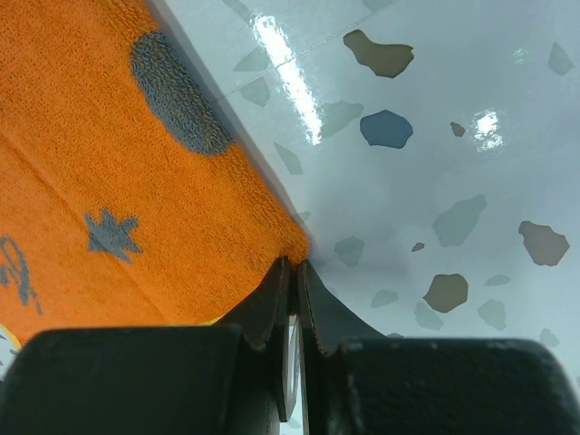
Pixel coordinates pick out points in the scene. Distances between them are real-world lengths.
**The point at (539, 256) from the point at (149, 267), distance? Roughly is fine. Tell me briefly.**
That's roughly 6 inches.

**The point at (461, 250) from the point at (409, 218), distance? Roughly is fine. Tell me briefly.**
That's roughly 1 inch.

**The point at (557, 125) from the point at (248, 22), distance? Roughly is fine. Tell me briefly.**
That's roughly 4 inches.

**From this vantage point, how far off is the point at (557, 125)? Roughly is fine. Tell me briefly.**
It's about 4 inches away.

